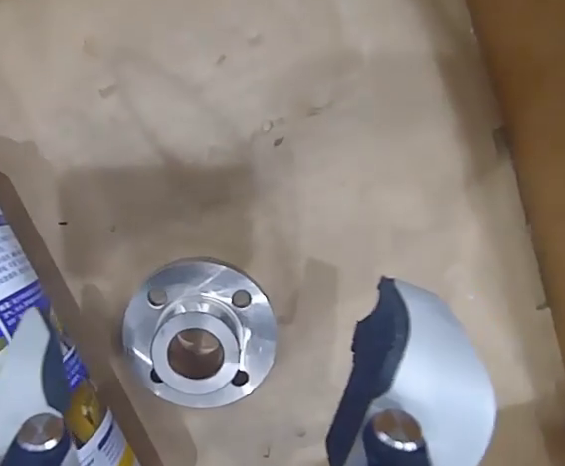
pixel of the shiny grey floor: Not visible.
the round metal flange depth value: 16.2 centimetres.
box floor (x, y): 276,106
